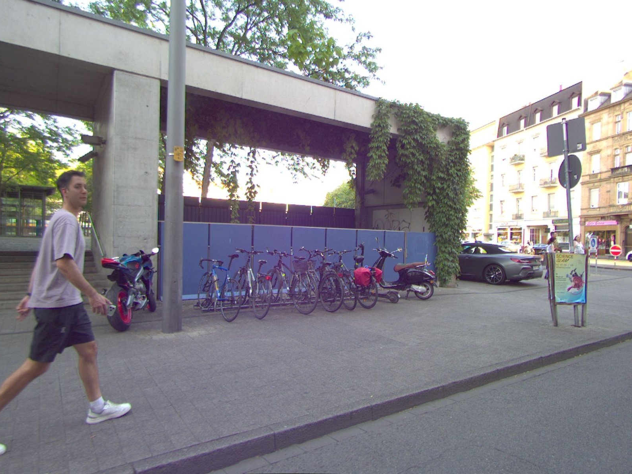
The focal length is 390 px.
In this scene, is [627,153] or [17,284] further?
[627,153]

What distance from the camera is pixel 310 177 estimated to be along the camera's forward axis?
20.7m

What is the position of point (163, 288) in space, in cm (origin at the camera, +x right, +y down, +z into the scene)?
(-215, 69, 538)

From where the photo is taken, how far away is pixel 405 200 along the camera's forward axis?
1155 cm

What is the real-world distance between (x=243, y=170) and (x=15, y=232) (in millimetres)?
8367

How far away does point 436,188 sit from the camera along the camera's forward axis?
11.9 metres

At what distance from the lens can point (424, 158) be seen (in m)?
11.3

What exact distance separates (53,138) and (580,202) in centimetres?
5326

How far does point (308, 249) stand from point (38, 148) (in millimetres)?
26127

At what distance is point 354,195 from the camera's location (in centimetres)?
1529

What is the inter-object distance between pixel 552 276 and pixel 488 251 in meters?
7.00

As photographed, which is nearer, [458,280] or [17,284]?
[17,284]

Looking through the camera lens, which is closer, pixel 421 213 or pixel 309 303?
pixel 309 303

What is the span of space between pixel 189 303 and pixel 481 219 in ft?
217

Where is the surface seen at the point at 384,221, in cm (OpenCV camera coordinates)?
(249, -56, 1445)

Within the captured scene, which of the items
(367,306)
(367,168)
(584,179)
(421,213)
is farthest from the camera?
(584,179)

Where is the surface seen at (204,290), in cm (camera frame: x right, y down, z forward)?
(-216, 101, 746)

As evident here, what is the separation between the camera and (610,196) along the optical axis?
141 feet

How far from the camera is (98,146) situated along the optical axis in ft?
26.6

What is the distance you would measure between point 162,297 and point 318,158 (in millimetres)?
10034

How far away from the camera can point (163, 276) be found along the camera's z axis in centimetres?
541

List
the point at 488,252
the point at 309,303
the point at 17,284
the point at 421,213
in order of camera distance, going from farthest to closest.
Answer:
1. the point at 488,252
2. the point at 421,213
3. the point at 309,303
4. the point at 17,284

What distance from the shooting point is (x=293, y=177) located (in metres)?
21.3
